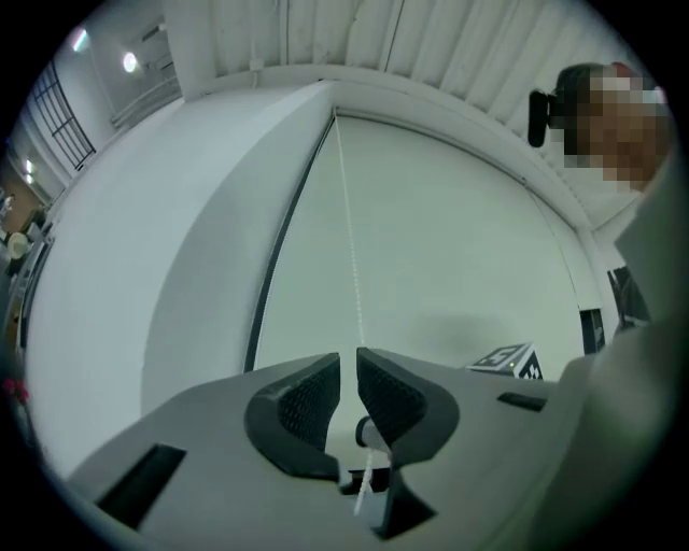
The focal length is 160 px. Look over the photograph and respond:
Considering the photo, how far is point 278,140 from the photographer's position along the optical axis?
27.6cm

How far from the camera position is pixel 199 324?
0.160 metres

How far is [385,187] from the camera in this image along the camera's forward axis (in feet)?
1.579

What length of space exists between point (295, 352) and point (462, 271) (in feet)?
1.473

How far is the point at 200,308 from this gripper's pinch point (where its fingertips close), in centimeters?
19.5

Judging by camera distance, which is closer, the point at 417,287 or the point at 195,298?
the point at 195,298

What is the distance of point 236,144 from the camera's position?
0.193m

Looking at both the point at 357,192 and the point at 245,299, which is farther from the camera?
the point at 357,192

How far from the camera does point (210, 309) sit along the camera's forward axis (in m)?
0.181

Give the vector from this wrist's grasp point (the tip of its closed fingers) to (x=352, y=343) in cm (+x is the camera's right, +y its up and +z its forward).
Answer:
(0.7, -8.0, 18.4)

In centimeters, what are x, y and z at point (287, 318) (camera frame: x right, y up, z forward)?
(-11.1, -8.6, 30.2)

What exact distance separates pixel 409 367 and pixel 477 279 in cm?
45.4

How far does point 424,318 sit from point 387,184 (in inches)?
16.81

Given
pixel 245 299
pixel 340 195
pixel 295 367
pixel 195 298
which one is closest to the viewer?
pixel 295 367

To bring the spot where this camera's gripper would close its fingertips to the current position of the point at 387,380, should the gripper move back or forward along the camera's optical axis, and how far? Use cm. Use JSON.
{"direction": "back", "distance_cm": 3.7}

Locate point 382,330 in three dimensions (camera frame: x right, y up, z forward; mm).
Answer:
(76, -114, 309)

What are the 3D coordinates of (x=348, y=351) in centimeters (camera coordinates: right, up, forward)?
(0.7, -14.6, 28.7)

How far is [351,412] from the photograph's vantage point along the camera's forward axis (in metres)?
0.239

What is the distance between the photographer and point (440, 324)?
322 mm

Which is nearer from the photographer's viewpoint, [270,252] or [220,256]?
[220,256]

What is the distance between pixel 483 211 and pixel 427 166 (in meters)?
0.303

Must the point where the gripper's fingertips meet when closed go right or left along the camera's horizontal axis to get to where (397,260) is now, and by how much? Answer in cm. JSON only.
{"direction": "right", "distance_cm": 11.9}

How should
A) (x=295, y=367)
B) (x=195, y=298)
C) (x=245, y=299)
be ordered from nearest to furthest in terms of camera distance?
(x=295, y=367) < (x=195, y=298) < (x=245, y=299)

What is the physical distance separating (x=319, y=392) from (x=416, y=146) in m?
0.990

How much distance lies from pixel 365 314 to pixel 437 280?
20.2cm

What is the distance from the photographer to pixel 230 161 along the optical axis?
0.574 feet

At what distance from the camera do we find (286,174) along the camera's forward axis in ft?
1.216
